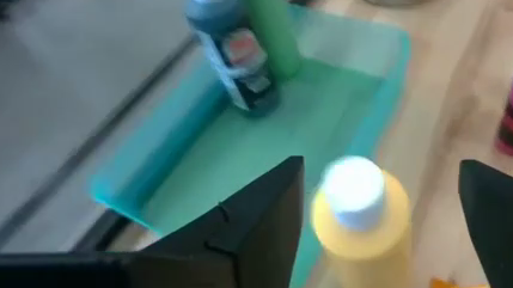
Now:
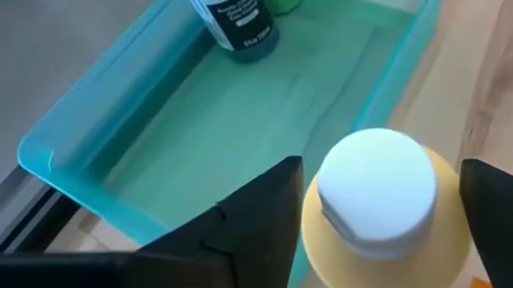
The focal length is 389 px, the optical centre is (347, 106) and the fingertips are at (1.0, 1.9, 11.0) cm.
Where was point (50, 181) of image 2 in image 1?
[110, 206]
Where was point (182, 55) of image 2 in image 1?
[203, 113]
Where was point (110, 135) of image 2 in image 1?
[151, 173]
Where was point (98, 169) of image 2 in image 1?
[140, 200]
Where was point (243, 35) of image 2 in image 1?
[254, 97]
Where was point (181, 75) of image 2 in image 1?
[201, 128]
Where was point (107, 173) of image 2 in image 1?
[146, 204]
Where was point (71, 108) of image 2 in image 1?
[125, 152]
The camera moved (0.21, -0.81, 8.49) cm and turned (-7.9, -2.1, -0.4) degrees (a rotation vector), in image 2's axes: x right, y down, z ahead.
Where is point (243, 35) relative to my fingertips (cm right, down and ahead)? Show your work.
Same point in image 1: (254, 97)
Lens distortion: small
Corrected for the turn = (254, 97) rotated by (7.9, 2.1, 0.4) degrees = (268, 43)
Parallax in x = 268 - 243 = 25 px
Pixels from centre = 268 - 347 = -79 px
Depth = (focal length * move right - pixels from centre * move ahead) / parallax = (389 * 0.21 - (-79) * 8.49) / 25 = (81.69 - (-670.71)) / 25 = 752.4 / 25 = 30.1 cm
Right of the camera = (x - centre x) * depth / focal length = (243 - 347) * 30.1 / 389 = -8.0 cm
Down from the camera = (y - centre y) * depth / focal length = (35 - 106) * 30.1 / 389 = -5.5 cm
Offset = (right, down, depth) - fingertips = (-8.0, -5.5, 30.1) - (1.0, 1.9, 11.0) = (-9.0, -7.4, 19.1) cm
Between the fingers? no
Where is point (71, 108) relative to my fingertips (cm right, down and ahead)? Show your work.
Same point in image 1: (125, 152)
Lens distortion: small
Corrected for the turn = (125, 152) rotated by (7.9, 2.1, 0.4) degrees = (145, 96)
Parallax in x = 145 - 71 = 74 px
Pixels from centre = 145 - 347 = -202 px
Depth = (focal length * move right - pixels from centre * move ahead) / parallax = (389 * 0.21 - (-202) * 8.49) / 74 = (81.69 - (-1714.98)) / 74 = 1796.67 / 74 = 24.3 cm
Right of the camera ≈ -17.6 cm
Down from the camera ≈ 0.1 cm
Offset = (right, down, depth) - fingertips = (-17.6, 0.1, 24.3) - (1.0, 1.9, 11.0) = (-18.6, -1.8, 13.3) cm
Between the fingers? no
